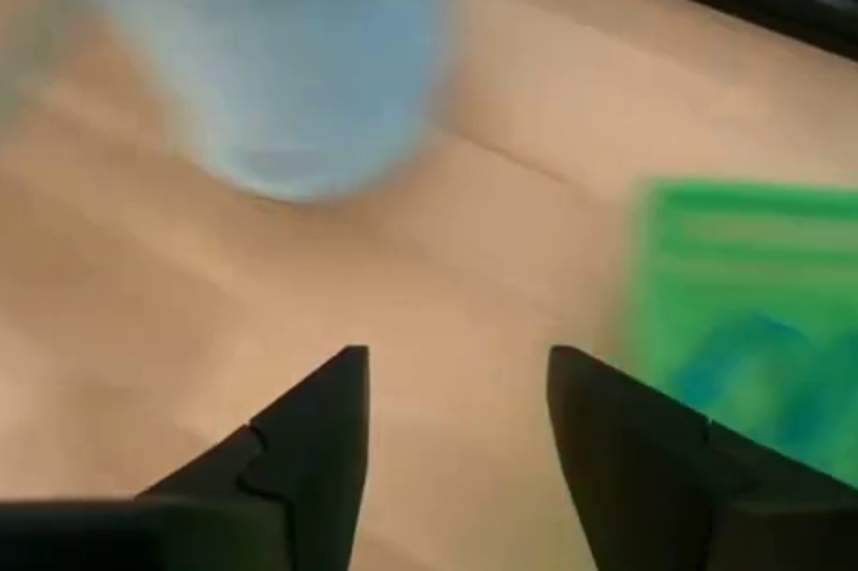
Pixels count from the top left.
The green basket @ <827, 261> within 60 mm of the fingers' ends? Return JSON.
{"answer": false}
